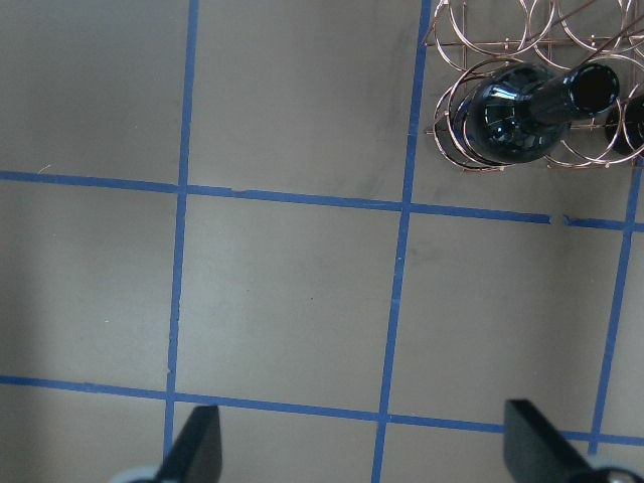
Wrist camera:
The distance between the lens and point x=143, y=76 is 0.501m.
From where the picture was taken, point x=555, y=323 is about 0.512m away.
As the crow flies, point x=195, y=262 to point x=224, y=426 is 0.195m.
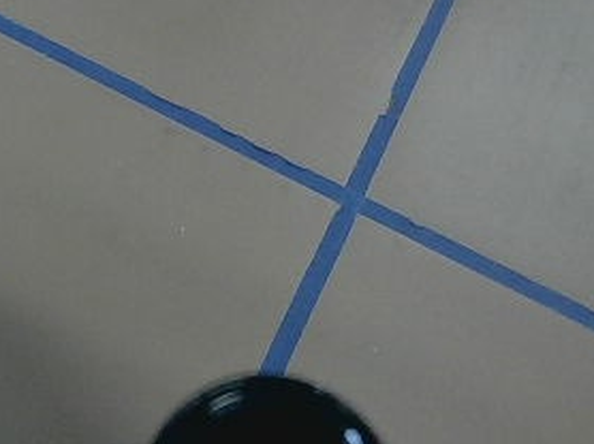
The distance between the lens and point x=9, y=293 is 0.417m.
From where the picture was taken, point x=430, y=336 is about 0.457m away.
As the crow flies, point x=69, y=139 to point x=424, y=67 is 0.192m.
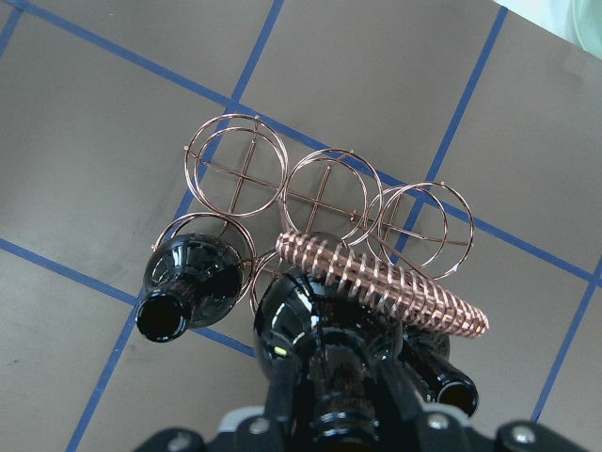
The distance between the lens and point x=582, y=211 is 0.518m.
From where the picture was taken, point x=162, y=107 is about 0.472m away.
As the crow flies, point x=321, y=364 to point x=499, y=59 is 0.484m.
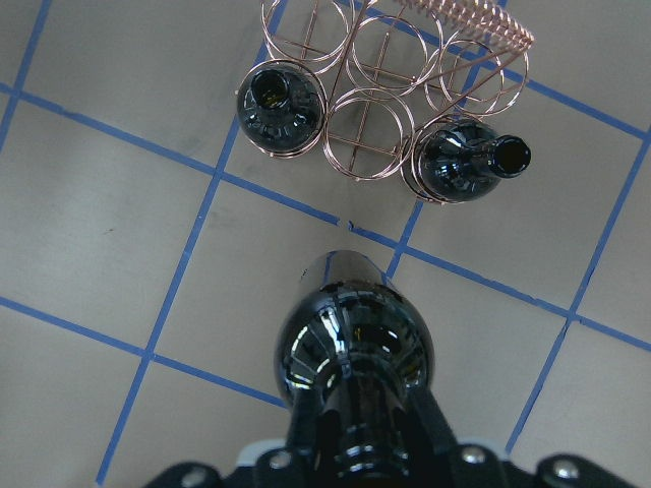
The distance between the lens and point x=159, y=231 is 0.566m.
From where the picture was taken, point x=300, y=42 is about 0.546m away.
As the crow flies, point x=72, y=102 to point x=170, y=19 is 0.148m.
